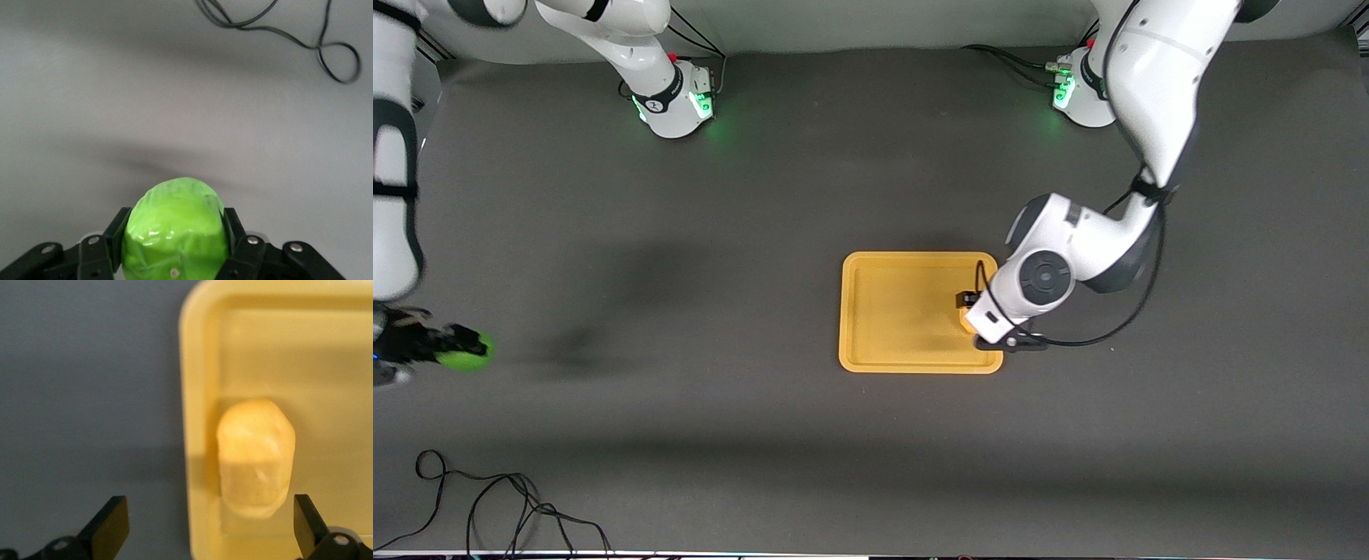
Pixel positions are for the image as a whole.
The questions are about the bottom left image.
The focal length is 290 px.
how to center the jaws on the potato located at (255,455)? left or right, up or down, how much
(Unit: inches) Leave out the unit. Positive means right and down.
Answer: 1.1, -0.9
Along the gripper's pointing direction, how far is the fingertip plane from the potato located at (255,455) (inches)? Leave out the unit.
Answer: 1.8
